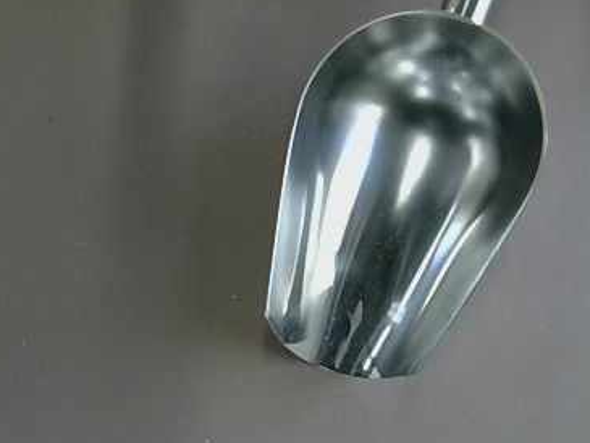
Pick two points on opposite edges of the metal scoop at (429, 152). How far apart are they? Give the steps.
Real size ≈ 9.7 cm
Edge pixels: (297, 121), (533, 177)
Apparent size = √((533 − 297)² + (177 − 121)²) = 243 px
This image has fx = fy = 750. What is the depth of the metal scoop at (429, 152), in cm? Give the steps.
Depth = focal length × real size / apparent size = 750 × 9.7 / 243 = 29.9 cm
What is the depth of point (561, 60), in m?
0.34
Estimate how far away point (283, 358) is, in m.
0.33
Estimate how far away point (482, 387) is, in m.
0.33
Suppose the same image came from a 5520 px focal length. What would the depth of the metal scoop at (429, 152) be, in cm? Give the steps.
Depth = focal length × real size / apparent size = 5520 × 9.7 / 243 = 220.3 cm
